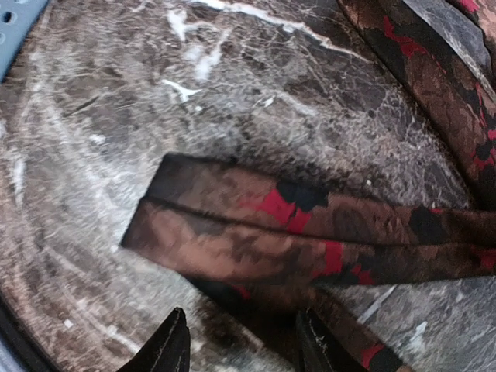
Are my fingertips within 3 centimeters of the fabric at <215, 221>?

No

